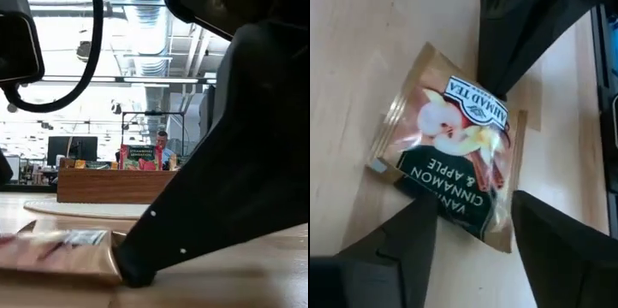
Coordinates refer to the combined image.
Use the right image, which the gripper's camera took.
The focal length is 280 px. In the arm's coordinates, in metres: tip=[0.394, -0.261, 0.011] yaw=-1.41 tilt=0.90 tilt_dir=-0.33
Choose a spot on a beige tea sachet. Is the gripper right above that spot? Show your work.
Beige tea sachet: pixel (453, 146)
Spot straight below the gripper: (476, 204)
Offset right in the image: about -0.015 m
Offset up in the image: about 0.019 m
Image right, in the arm's axes = (cos(yaw), sin(yaw)) = (cos(-1.41), sin(-1.41)) = (0.160, -0.987)
Image up, in the arm's axes = (-sin(yaw), cos(yaw)) = (0.987, 0.160)
Move = offset right * image right + offset up * image up = -0.015 * (0.160, -0.987) + 0.019 * (0.987, 0.160) = (0.016, 0.018) m
New position = tip + move = (0.394, -0.261) + (0.016, 0.018) = (0.410, -0.243) m
Distance to move = sqrt(0.016^2 + 0.018^2) = 0.024 m
Lined up (within 0.02 m)? 0.024 >= 0.02, so no
